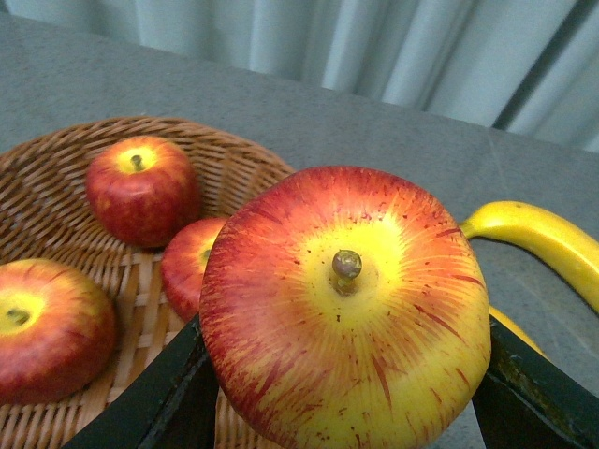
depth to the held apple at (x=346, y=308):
7 centimetres
